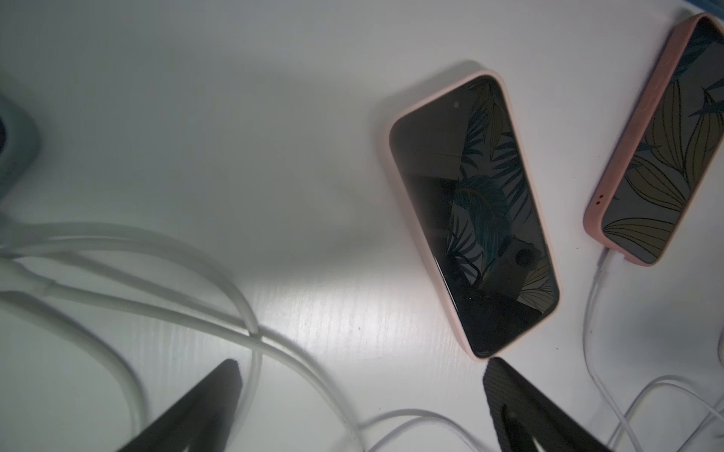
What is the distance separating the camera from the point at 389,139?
125 mm

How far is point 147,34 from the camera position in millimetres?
105

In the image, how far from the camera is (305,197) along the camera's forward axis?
0.129 meters

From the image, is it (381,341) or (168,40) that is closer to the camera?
(168,40)

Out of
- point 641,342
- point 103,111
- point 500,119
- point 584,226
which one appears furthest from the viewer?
point 641,342

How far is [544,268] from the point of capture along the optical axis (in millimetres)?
159

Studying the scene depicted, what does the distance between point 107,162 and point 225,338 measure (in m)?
0.091

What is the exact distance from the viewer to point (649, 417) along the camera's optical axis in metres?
0.225

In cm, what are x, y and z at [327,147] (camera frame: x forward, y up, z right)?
(12.8, 3.6, -1.7)

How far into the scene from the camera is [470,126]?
134 millimetres

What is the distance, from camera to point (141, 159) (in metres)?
0.110

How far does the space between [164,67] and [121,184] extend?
0.168ft

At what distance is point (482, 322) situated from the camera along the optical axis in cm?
15.4

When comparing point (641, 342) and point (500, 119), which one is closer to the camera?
point (500, 119)

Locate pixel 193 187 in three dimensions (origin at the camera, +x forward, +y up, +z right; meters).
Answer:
(0.117, 0.016, -0.078)

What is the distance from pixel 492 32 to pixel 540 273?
0.445ft

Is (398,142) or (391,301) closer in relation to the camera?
(398,142)

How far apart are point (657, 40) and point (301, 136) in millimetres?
241

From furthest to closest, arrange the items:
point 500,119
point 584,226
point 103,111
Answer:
point 584,226
point 500,119
point 103,111

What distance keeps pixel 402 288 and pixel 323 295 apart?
46 mm

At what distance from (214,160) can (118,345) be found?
0.093 meters

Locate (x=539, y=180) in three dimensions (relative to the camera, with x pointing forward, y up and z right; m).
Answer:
(0.162, 0.027, 0.114)

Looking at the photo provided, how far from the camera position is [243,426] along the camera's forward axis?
0.451ft
